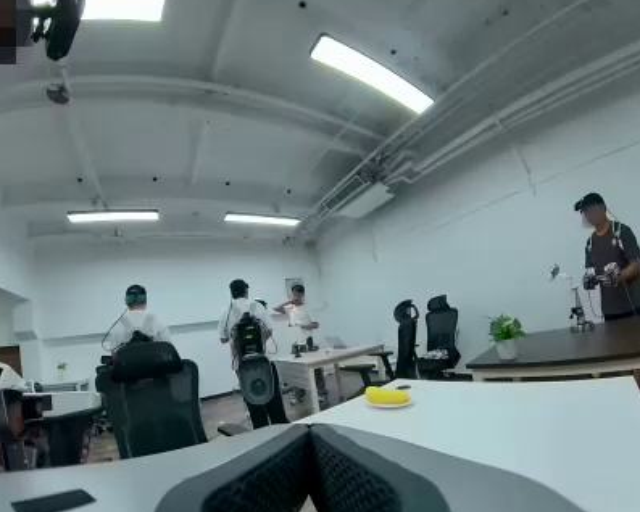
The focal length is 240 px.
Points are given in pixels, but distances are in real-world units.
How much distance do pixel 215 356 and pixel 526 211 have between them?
201.41 inches

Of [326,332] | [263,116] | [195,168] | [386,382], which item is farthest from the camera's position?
[326,332]

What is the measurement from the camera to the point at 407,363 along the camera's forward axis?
164.8 centimetres

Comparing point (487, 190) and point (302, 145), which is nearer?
point (487, 190)

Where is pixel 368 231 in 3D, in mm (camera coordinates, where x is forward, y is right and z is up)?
(4453, 870, 462)

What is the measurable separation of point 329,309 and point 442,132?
393.6cm

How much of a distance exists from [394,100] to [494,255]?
7.385ft

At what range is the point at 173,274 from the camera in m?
4.13

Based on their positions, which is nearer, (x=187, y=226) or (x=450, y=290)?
(x=450, y=290)

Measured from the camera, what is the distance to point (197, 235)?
174.58 inches

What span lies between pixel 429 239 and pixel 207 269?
12.906ft

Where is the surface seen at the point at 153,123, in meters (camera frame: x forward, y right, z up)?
(2.445, -1.881, 1.635)

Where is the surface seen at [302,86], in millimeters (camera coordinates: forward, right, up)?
(2610, -182, 1945)

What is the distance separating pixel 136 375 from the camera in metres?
0.88

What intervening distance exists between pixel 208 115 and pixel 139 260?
304.2cm

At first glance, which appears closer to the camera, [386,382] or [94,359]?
[386,382]

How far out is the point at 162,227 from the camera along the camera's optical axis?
397.6cm

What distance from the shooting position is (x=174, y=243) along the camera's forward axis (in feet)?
14.27

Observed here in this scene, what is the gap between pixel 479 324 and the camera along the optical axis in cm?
270.9

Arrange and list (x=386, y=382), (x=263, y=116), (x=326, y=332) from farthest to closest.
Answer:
(x=326, y=332) > (x=263, y=116) > (x=386, y=382)

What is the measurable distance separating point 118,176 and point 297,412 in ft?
13.51

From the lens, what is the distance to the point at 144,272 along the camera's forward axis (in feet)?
12.70

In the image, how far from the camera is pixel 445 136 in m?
3.03
